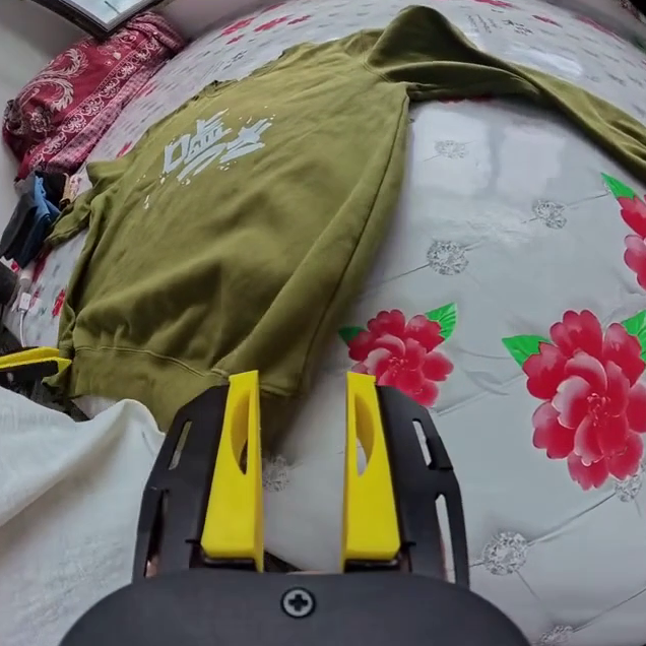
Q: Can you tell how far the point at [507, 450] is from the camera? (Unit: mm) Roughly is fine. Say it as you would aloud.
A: one hundred thirty-three millimetres
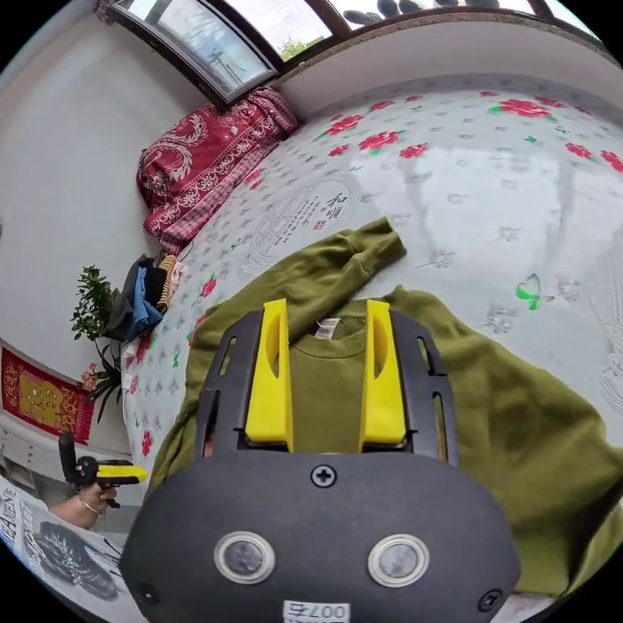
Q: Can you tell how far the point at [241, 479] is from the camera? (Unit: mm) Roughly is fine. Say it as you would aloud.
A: forty-three millimetres
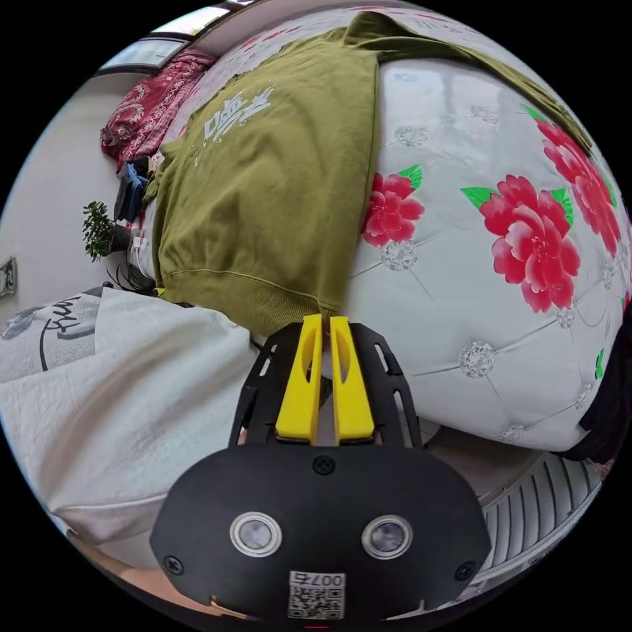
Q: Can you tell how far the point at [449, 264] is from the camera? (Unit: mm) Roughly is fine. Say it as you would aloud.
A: one hundred five millimetres
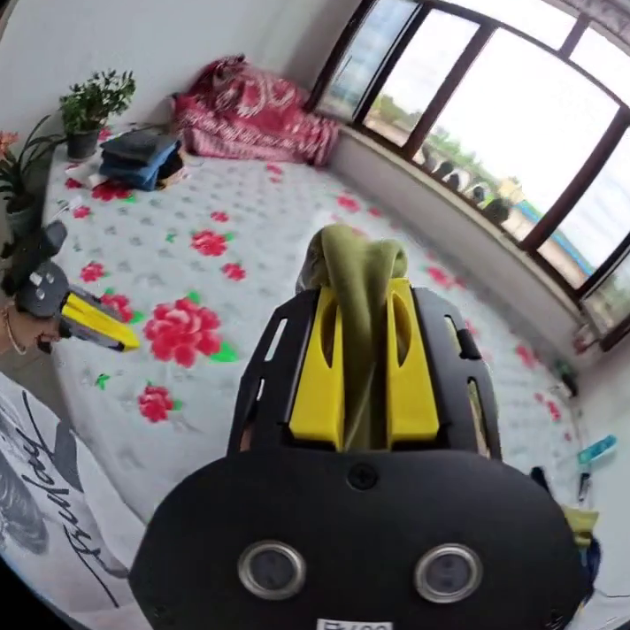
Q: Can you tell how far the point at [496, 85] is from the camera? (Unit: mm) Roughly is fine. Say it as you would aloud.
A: seven hundred eighty-three millimetres
